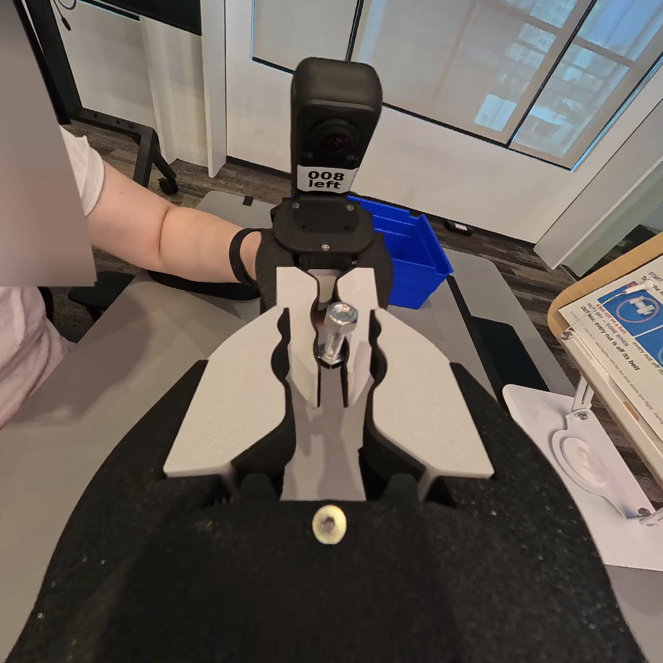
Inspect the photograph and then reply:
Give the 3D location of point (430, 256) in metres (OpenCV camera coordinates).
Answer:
(0.191, -0.144, 0.534)

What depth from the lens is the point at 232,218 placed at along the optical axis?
59.5 centimetres

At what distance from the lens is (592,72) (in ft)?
7.00

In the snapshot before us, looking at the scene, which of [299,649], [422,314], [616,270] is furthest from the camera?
[422,314]

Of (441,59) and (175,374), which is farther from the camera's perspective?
(441,59)

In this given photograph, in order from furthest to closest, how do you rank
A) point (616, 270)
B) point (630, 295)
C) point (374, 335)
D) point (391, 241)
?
point (391, 241)
point (616, 270)
point (630, 295)
point (374, 335)

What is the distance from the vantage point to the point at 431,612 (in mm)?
40

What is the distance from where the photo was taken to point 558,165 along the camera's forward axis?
2.57 m

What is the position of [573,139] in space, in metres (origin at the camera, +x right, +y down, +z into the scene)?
(2.121, -1.683, 2.436)

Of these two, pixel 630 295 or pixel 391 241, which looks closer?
pixel 630 295

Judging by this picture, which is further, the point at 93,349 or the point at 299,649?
the point at 93,349

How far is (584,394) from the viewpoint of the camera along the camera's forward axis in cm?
39.7

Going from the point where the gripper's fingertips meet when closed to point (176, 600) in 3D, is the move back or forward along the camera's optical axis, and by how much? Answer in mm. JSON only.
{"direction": "back", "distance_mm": 103}

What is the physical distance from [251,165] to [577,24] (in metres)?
2.63

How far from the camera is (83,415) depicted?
281 millimetres

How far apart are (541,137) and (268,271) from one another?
132.36 inches

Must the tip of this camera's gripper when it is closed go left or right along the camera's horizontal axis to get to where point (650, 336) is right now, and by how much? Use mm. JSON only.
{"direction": "right", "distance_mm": 333}

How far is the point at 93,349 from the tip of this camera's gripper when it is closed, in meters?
0.34

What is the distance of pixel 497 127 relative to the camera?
2.39m

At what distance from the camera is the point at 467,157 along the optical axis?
2.49 m

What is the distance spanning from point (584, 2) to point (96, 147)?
3.60 metres

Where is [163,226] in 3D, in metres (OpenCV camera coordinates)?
(-0.218, -0.137, 0.362)

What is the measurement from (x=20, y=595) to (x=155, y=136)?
1.86 m

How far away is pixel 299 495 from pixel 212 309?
281 millimetres

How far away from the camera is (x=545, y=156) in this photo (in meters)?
2.54

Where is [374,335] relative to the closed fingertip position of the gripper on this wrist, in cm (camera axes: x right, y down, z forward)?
(1.9, 1.2, -2.8)
